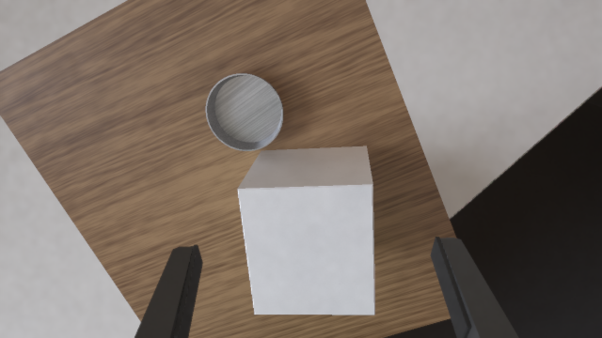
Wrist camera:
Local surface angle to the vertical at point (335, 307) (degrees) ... 90
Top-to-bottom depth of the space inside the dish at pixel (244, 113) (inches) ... 0.5
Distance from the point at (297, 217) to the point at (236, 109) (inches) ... 4.1
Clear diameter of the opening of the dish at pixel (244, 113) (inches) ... 2.1
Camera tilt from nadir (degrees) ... 21
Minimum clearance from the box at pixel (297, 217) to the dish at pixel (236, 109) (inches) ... 0.2
